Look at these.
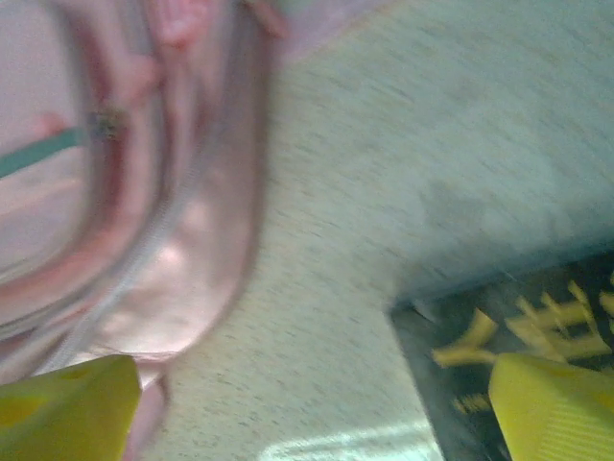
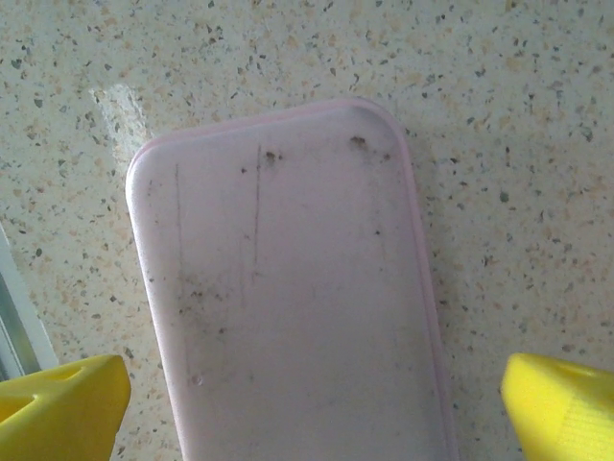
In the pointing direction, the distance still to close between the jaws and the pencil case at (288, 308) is 1 inch.
